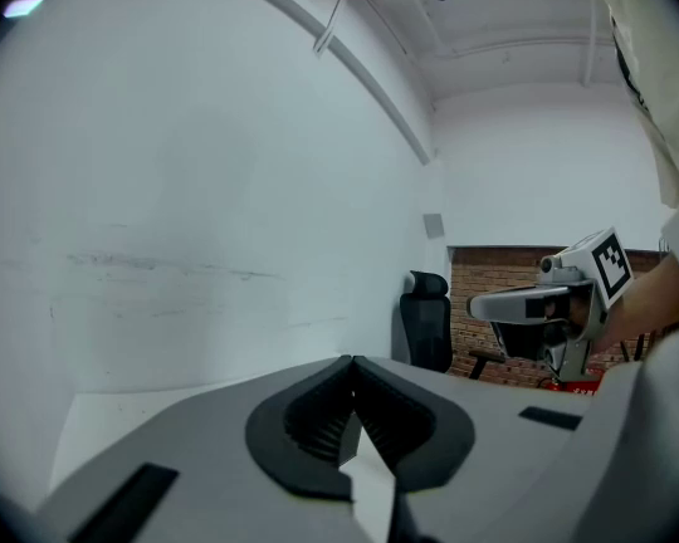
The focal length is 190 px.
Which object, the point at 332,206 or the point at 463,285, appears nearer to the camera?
the point at 332,206

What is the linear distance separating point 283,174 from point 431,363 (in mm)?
1232

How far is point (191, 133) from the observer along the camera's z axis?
1.031 ft

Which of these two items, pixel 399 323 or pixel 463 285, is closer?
pixel 399 323

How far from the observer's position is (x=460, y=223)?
132.9 centimetres

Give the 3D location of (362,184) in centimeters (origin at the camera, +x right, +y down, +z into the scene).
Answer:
(10.2, -39.3, 79.6)

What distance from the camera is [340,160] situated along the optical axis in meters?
0.682

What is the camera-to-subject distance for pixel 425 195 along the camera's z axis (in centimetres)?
136.8

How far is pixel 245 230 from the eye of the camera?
0.449 meters

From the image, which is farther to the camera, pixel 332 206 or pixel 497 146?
pixel 497 146

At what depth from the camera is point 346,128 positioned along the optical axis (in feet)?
2.284

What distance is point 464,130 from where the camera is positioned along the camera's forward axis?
4.286 ft

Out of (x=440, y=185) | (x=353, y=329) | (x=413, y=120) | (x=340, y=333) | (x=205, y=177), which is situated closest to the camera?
(x=205, y=177)

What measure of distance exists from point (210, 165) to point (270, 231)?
22.7 cm

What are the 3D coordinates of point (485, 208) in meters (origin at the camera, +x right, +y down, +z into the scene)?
(1.143, -0.494, 1.204)

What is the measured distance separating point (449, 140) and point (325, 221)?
170.4cm

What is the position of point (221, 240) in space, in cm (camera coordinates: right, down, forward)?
(-27.9, -7.1, 40.8)

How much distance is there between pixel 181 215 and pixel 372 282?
75.3 cm

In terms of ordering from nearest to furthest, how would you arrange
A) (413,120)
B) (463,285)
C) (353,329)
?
(353,329) < (413,120) < (463,285)

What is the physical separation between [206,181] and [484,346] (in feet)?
6.280

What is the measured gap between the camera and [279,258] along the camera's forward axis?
1.728ft

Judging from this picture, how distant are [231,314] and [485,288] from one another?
1694mm

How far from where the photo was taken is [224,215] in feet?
1.330
